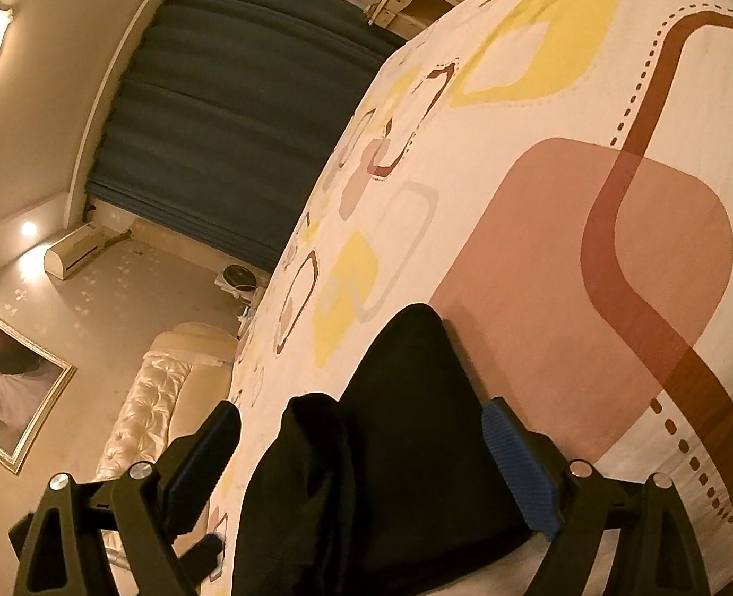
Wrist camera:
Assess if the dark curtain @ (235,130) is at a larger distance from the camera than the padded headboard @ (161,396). Yes
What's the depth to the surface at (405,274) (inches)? 12.3 in
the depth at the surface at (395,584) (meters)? 0.125 m
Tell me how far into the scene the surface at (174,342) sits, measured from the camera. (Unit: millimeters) 1760 mm
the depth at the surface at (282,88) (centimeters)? 242.2 cm
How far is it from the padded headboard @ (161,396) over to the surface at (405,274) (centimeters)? 168.1 cm
